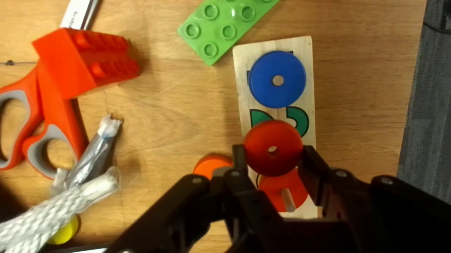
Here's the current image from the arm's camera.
Input: Depth comparison between the orange circle at (213, 162) and the green brick: which is farther?
Output: the orange circle
Input: Quick check: width of the blue disc at (277, 63)? Give it in inches.
Output: 1.5 inches
Input: What's the camera depth reading for the pale narrow board? Give it in inches.
Output: 7.2 inches
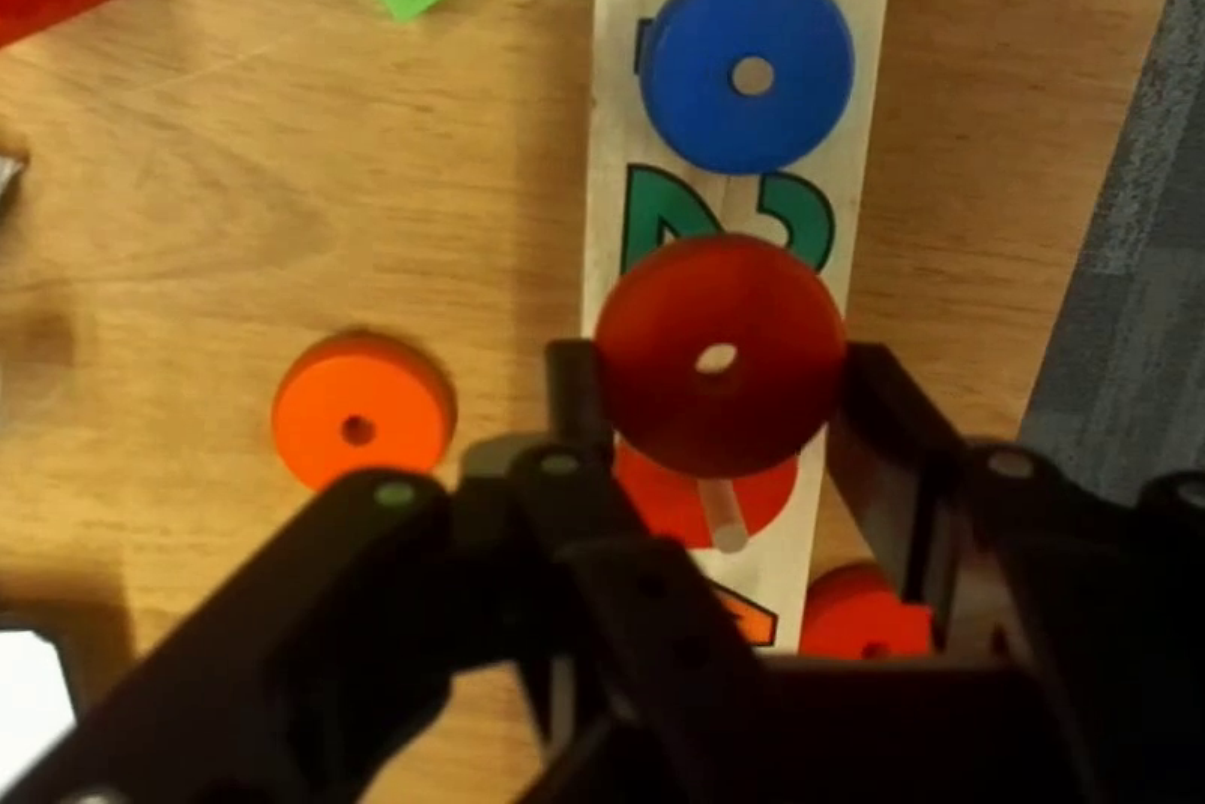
Input: Depth comparison between the orange circle at (367, 411) and the blue disc at (753, 12): which is farther?
Output: the orange circle
Input: Quick check: width of the red disc at (720, 328)? Give it in inches.
Output: 1.4 inches
Input: What's the camera depth reading for the red disc at (720, 328)? Give it in inches.
Output: 6.3 inches
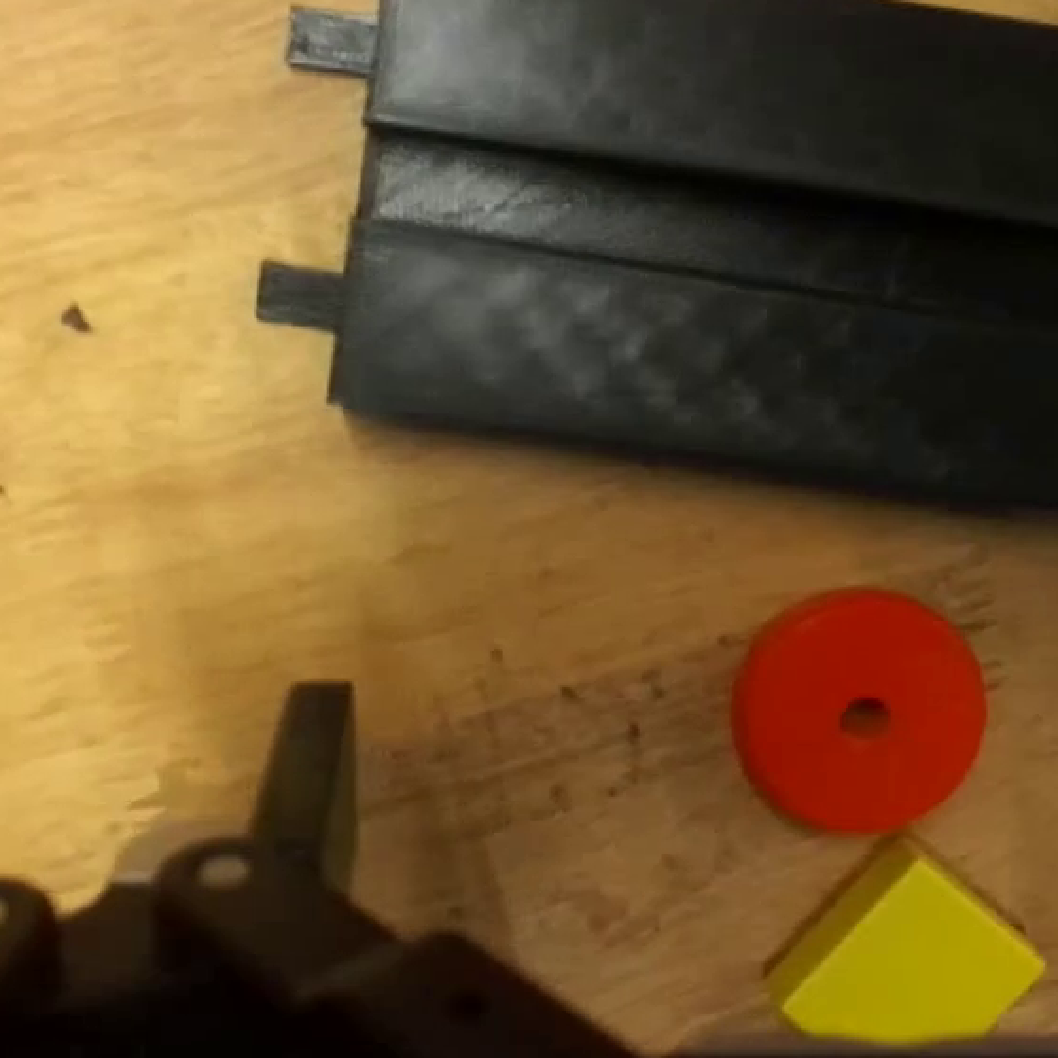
Input: What's the camera depth reading for the small yellow block at (905, 968)? Give it in inches.
Output: 8.2 inches
